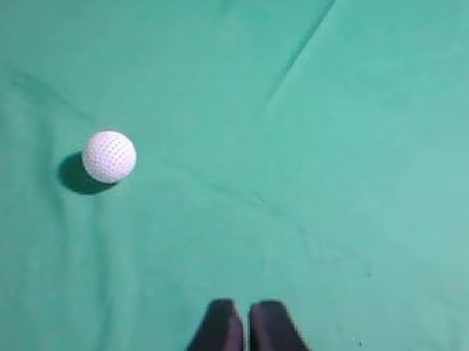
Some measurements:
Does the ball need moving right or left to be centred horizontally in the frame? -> Right
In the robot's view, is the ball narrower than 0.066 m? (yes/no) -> Yes
